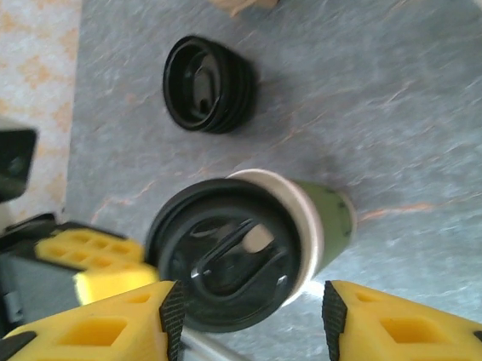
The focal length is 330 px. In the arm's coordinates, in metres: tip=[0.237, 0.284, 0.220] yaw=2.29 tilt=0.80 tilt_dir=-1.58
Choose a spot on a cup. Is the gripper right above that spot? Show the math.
Cup: at (337, 225)
Where the gripper would land: (414, 225)
Gap right in the picture ≈ -0.036 m
Gap up in the picture ≈ 0.004 m
Picture right, in the arm's axes = (cos(yaw), sin(yaw)) = (cos(2.29), sin(2.29)) = (-0.659, 0.752)
Picture up, in the arm's axes = (-sin(yaw), cos(yaw)) = (-0.752, -0.659)
Move = gap right · picture right + gap up · picture up = -0.036 · (-0.659, 0.752) + 0.004 · (-0.752, -0.659) = (0.021, -0.030) m
New position = tip + move = (0.237, 0.284) + (0.021, -0.030) = (0.258, 0.254) m
Length of the move = √(0.021² + (-0.030)²) = 0.037 m
Lined up (within 0.02 m)? 0.037 ≥ 0.02, so no
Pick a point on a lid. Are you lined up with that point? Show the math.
Lid: at (226, 263)
Where the gripper would land: (414, 225)
Gap right in the picture ≈ -0.062 m
Gap up in the picture ≈ -0.011 m
Picture right, in the arm's axes = (cos(yaw), sin(yaw)) = (cos(2.29), sin(2.29)) = (-0.659, 0.752)
Picture up, in the arm's axes = (-sin(yaw), cos(yaw)) = (-0.752, -0.659)
Move = gap right · picture right + gap up · picture up = -0.062 · (-0.659, 0.752) + (-0.011) · (-0.752, -0.659) = (0.049, -0.039) m
New position = tip + move = (0.237, 0.284) + (0.049, -0.039) = (0.286, 0.245) m
Length of the move = √(0.049² + (-0.039)²) = 0.063 m
Lined up (within 0.02 m)? 0.063 ≥ 0.02, so no
